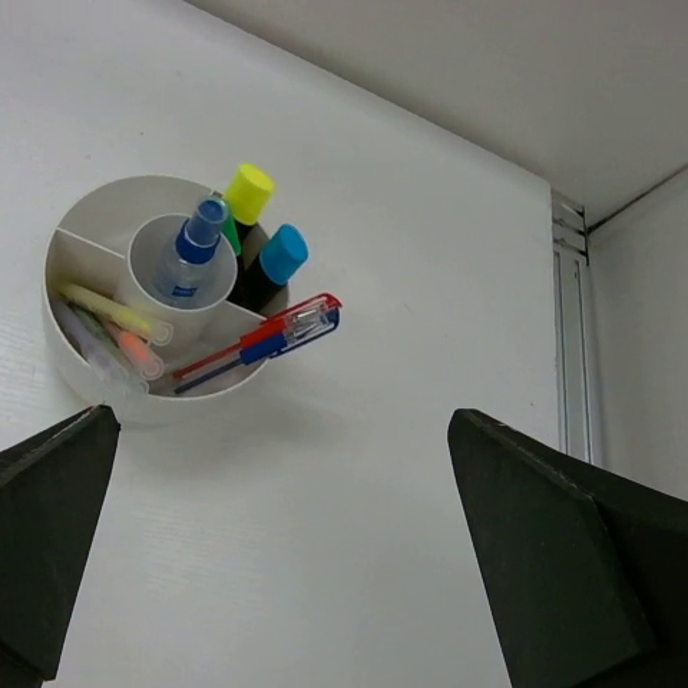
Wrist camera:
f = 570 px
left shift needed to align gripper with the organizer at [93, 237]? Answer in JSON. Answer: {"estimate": true}
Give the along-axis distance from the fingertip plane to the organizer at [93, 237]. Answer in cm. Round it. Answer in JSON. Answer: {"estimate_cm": 20}
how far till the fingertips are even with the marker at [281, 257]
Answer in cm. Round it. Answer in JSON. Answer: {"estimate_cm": 18}
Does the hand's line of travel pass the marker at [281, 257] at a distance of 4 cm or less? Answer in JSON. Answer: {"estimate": false}
